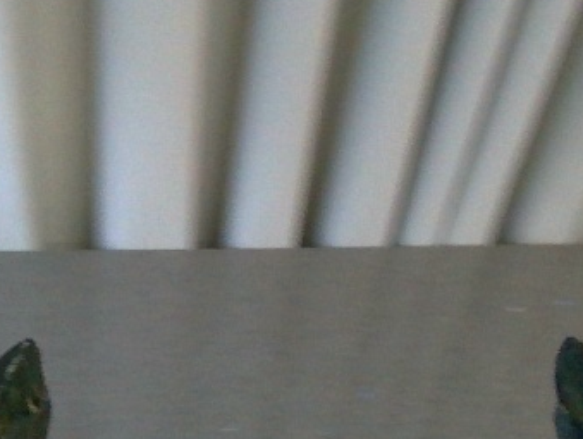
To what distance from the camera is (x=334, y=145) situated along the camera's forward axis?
26.93 inches

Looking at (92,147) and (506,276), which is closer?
(92,147)

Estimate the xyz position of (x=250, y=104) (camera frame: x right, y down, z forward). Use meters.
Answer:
(-0.039, -0.106, 0.631)

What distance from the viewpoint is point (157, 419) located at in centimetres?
49.8

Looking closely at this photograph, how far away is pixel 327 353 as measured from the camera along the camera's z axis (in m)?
0.596

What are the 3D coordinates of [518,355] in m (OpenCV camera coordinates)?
(0.202, 0.122, 0.639)

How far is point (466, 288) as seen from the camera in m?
0.719

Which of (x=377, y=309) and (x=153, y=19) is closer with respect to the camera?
(x=153, y=19)

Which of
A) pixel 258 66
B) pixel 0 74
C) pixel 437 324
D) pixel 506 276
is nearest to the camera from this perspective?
pixel 0 74

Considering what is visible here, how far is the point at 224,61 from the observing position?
0.609 meters

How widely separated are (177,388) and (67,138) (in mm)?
254

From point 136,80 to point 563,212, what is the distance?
19.04 inches

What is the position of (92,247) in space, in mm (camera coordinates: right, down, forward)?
(-202, 28, 681)

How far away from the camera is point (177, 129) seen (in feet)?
2.006

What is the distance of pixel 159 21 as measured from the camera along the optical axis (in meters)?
0.550

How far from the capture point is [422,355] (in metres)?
0.616

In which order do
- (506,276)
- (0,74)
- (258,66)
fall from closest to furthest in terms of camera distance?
(0,74), (258,66), (506,276)

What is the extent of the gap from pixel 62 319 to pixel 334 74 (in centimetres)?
32.7

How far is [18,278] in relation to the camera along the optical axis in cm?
60.7

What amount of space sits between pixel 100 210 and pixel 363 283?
0.888 feet

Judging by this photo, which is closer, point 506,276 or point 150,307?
point 150,307

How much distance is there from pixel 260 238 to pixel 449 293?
197 millimetres

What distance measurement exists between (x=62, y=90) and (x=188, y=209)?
0.165m
